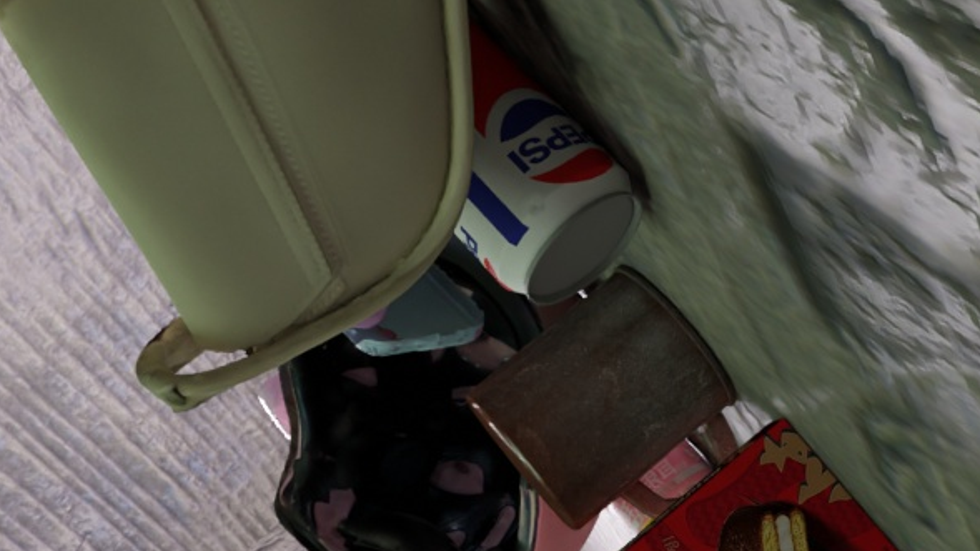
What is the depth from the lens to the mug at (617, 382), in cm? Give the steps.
Opposite edges: (513, 465), (689, 322)
Physical size across the view: about 11.4 cm
Size in the image = sqrt((689 - 513)^2 + (465 - 322)^2) = 227 px
Focal length: about 1530 px
Distance = focal length * physical size / size in the image = 1530 * 11.4 / 227 = 76.8 cm
